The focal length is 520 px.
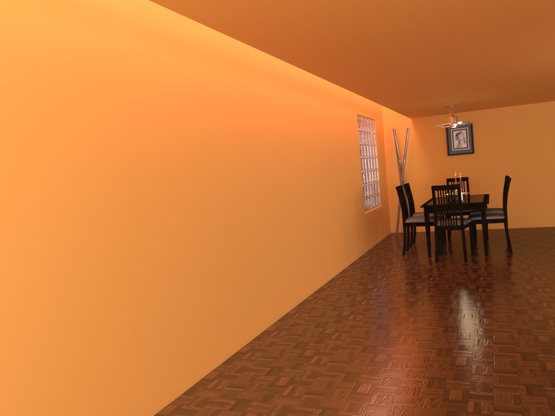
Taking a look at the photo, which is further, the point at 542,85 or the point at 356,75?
the point at 542,85

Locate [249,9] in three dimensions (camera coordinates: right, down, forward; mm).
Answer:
(-110, -781, 2055)

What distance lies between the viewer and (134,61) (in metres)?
2.42

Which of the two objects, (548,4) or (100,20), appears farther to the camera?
(548,4)

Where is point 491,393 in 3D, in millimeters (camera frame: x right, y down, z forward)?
(953, 830, 2352)

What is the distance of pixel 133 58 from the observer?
7.94 ft

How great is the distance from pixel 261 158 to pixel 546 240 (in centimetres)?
423

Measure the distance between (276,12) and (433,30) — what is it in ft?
3.17

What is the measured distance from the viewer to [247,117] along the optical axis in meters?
3.53

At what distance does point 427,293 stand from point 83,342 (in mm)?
2943

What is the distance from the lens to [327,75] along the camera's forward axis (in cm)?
363

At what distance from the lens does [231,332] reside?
124 inches

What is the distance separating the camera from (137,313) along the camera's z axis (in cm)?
234

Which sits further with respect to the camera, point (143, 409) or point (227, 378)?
point (227, 378)

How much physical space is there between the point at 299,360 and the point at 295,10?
6.14ft

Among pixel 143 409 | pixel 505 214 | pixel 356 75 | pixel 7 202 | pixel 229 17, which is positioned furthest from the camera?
pixel 505 214

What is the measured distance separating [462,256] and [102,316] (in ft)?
14.8

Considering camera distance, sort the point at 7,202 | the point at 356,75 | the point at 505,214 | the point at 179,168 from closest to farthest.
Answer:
the point at 7,202
the point at 179,168
the point at 356,75
the point at 505,214

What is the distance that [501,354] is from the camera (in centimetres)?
281

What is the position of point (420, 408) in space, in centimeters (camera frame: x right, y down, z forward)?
(62, 86, 227)

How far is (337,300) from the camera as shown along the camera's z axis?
4.23m

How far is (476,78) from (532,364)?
2.60 m

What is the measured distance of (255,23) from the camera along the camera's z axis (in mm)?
2245
